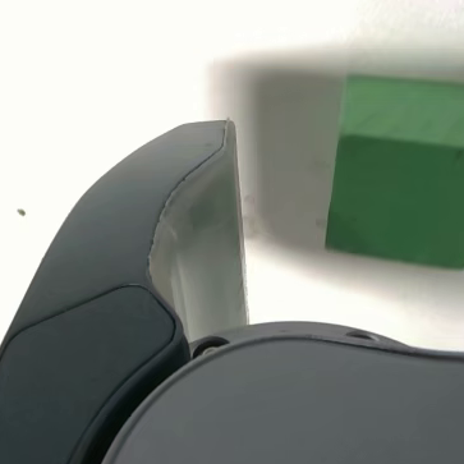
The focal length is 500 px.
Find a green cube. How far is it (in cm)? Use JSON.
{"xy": [419, 151], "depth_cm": 12.3}
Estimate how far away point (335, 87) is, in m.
0.16
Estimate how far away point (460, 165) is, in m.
0.12
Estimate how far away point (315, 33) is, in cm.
15.3
